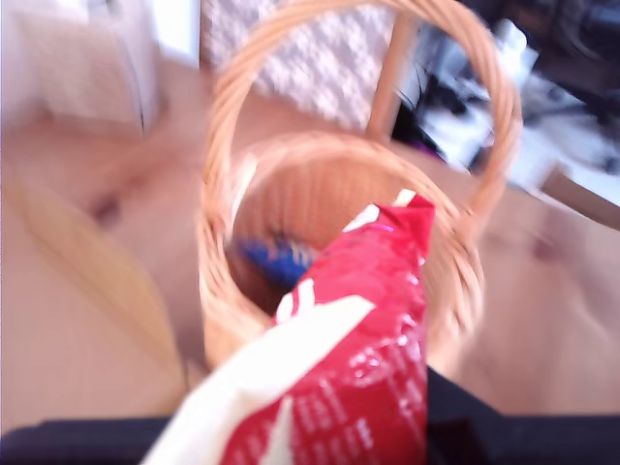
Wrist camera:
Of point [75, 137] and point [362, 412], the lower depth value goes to point [362, 412].
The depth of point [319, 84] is 604 mm.
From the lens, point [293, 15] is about 209 mm away.
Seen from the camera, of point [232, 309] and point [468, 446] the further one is point [232, 309].
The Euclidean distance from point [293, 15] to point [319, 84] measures 409 mm.
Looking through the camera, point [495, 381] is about 353 mm away.
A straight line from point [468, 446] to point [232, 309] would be 188 mm long.
